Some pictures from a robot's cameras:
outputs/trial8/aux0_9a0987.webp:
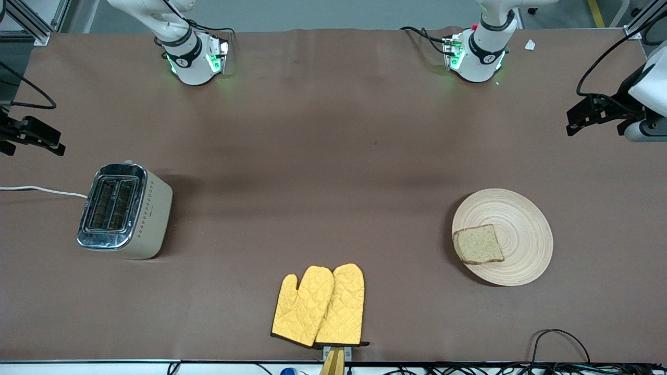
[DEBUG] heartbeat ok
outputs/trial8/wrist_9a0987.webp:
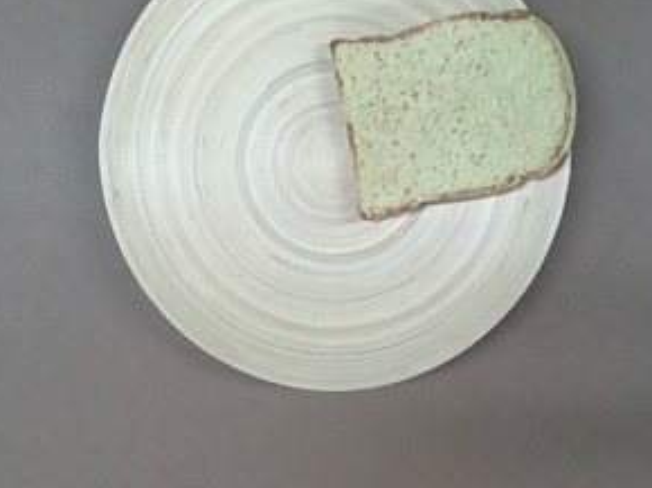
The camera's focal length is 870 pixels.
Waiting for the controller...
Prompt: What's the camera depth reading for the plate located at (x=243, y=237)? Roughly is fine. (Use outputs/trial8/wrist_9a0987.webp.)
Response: 60 centimetres.

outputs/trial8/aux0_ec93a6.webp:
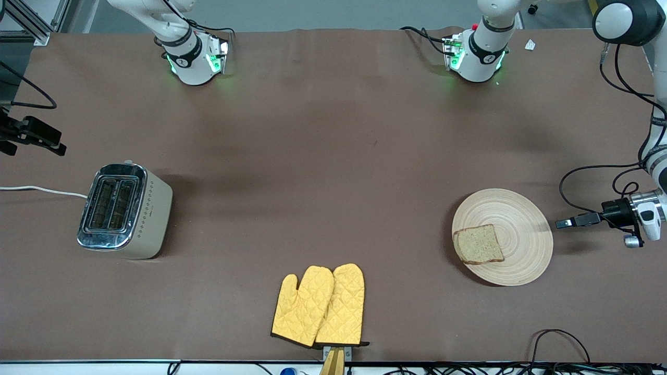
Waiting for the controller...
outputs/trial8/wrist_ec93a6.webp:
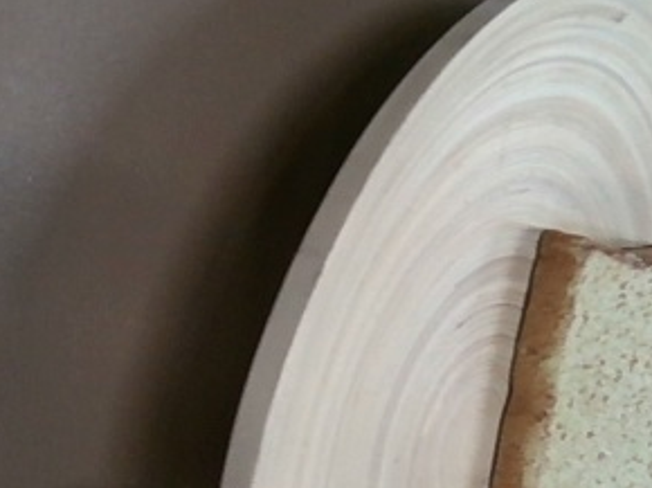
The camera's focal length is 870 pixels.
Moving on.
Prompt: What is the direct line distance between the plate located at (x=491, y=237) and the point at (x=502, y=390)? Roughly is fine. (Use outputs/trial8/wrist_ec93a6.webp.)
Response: 6 centimetres.

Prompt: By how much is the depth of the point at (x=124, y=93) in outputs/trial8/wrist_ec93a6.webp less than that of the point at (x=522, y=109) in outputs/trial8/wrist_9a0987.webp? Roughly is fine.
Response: 36 centimetres.

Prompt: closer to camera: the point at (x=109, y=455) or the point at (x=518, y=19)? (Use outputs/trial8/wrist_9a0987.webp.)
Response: The point at (x=518, y=19).

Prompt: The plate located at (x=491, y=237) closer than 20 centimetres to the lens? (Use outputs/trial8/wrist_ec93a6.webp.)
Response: No.

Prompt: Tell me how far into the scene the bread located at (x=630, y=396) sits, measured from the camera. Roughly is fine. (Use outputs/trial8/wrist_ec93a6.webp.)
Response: 33 centimetres.

